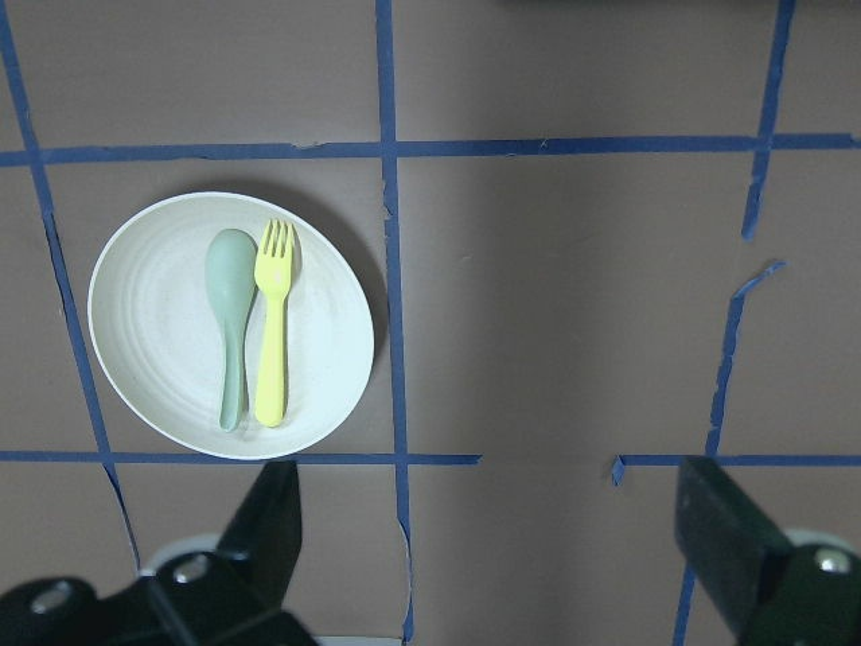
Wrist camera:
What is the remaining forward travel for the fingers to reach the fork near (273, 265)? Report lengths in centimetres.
27.1 cm
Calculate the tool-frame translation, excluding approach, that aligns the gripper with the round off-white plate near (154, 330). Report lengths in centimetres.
left by 22.8 cm, down by 3.0 cm
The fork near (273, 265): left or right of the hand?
left
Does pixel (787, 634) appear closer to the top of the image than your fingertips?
no
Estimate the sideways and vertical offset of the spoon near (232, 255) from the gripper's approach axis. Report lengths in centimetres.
left by 16.1 cm, up by 2.6 cm
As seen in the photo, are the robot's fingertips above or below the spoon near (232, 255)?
below
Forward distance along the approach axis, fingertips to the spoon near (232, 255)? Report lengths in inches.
11.0 in
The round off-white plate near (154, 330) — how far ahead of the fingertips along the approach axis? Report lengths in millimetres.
295 mm
